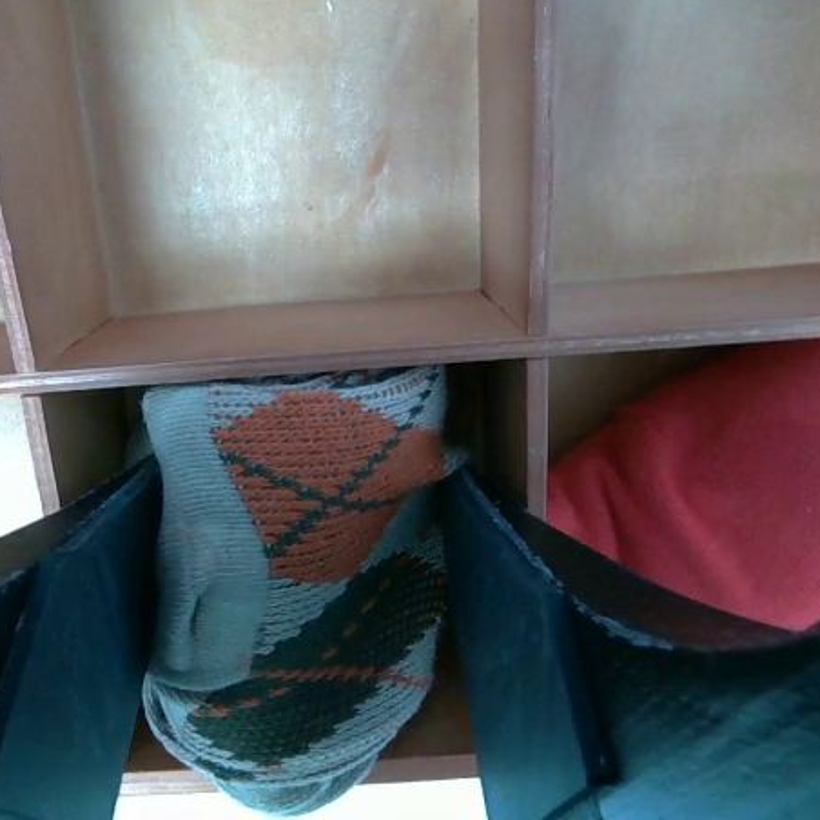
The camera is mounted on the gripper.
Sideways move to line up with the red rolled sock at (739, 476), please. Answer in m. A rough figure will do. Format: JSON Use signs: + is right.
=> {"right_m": 0.08}
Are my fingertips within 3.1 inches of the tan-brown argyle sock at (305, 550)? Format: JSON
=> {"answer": true}
